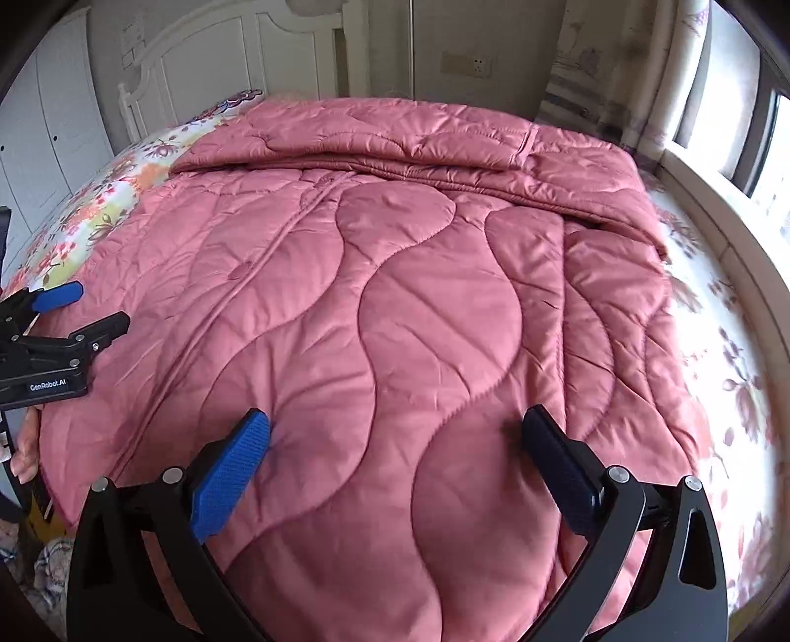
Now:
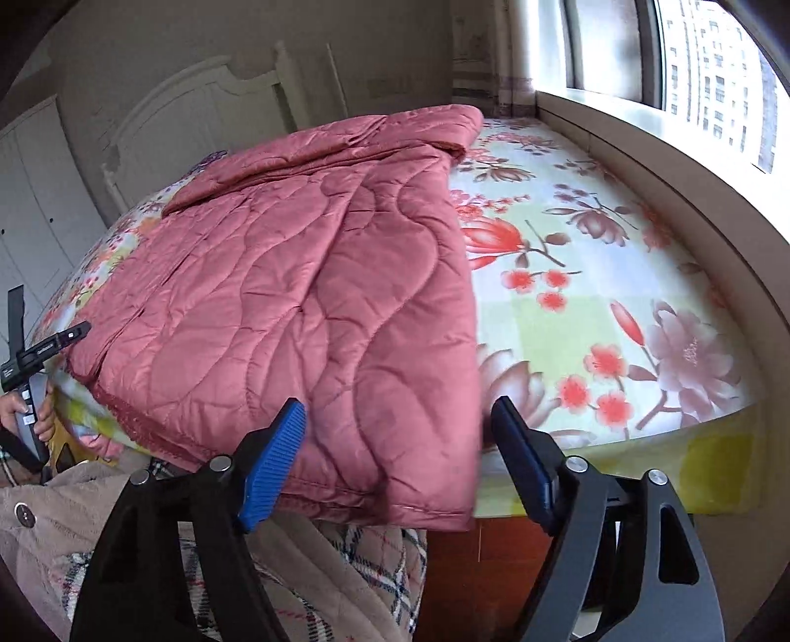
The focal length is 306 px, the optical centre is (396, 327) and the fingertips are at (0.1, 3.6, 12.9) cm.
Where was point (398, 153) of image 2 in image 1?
[610, 234]
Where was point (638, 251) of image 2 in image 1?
[762, 447]
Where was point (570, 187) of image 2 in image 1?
[727, 336]
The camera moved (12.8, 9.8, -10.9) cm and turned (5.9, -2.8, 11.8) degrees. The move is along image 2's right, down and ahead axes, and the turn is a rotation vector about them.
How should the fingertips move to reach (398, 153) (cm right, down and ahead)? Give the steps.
Same point in image 1: (610, 234)
Lens distortion: too large to triangulate
Depth by eye ≈ 26.1 cm
Right of the camera ≈ 0.2 cm
Down from the camera ≈ -16.8 cm
From the fingertips = (right, down, depth) − fingertips = (0.2, -16.8, 26.1) − (0.1, 3.6, 12.9) = (0.1, -20.4, 13.2) cm
Would closing now pinch that exact spot? no
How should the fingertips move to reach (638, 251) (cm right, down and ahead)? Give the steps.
Same point in image 1: (762, 447)
Lens distortion: too large to triangulate
Depth by eye ≈ 16.8 cm
Right of the camera ≈ 17.9 cm
Down from the camera ≈ -5.6 cm
From the fingertips = (right, down, depth) − fingertips = (17.9, -5.6, 16.8) − (0.1, 3.6, 12.9) = (17.8, -9.2, 3.9) cm
Would closing now pinch that exact spot? no
